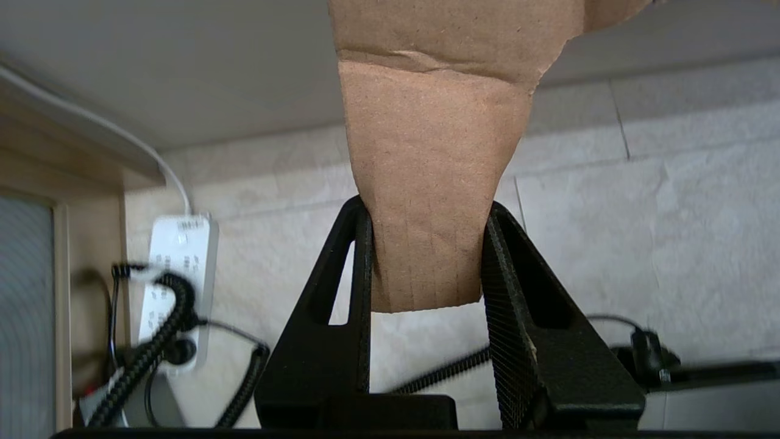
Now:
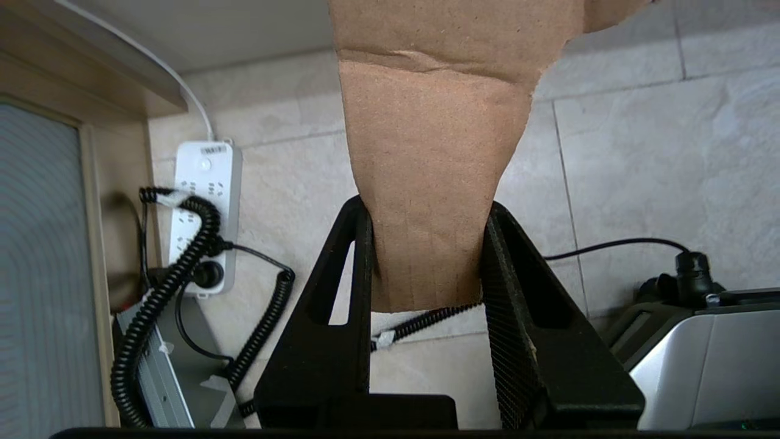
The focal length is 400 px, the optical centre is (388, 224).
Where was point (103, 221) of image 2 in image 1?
[71, 298]
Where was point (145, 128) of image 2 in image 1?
[121, 203]
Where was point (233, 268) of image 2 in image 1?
[206, 343]
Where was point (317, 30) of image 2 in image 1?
[295, 115]
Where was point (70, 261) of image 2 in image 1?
[32, 346]
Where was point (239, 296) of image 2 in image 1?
[212, 372]
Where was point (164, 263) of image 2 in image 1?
[134, 342]
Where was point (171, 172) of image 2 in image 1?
[146, 247]
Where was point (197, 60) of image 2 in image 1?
[177, 139]
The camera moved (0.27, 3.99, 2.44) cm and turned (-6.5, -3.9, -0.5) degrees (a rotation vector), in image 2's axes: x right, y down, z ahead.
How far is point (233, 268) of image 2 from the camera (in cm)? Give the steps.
Match in image 1: (206, 343)
Lens distortion: small
Corrected for the turn = (206, 343) rotated by (6.5, 3.9, 0.5) degrees = (241, 291)
Parallax in y = 291 - 268 = 23 px
Pixels from centre = 291 - 224 = 67 px
Depth = (focal length * move down - pixels from centre * move ahead) / parallax = (400 * 3.99 - 67 * 2.44) / 23 = (1596 - 163.48) / 23 = 1432.52 / 23 = 62.3 cm
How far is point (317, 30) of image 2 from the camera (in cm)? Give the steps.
Match in image 1: (295, 115)
Lens distortion: small
Corrected for the turn = (295, 115) rotated by (6.5, 3.9, 0.5) degrees = (321, 66)
Parallax in y = 66 - 30 = 36 px
Pixels from centre = 66 - 224 = -158 px
Depth = (focal length * move down - pixels from centre * move ahead) / parallax = (400 * 3.99 - (-158) * 2.44) / 36 = (1596 - (-385.52)) / 36 = 1981.52 / 36 = 55.0 cm
